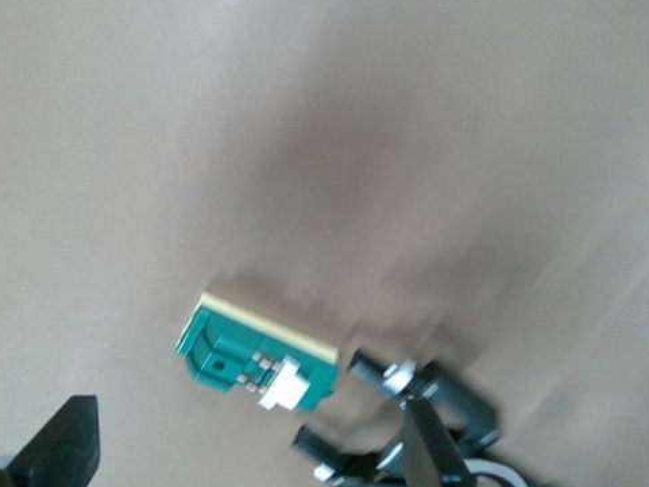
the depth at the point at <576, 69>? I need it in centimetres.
34.8
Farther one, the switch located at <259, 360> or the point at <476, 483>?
switch located at <259, 360>
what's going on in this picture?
a teal plastic part with a cream edge and a white piece on it lies on a plain greyish-beige surface, with black gripper fingers and other black hardware at the bottom of the view.
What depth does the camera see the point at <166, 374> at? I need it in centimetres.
42.5
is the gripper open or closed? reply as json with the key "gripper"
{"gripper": "open"}
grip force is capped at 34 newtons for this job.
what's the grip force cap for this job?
the grip force cap is 34 newtons.
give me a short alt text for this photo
a teal and cream plastic part on a plain surface near black gripper fingers.
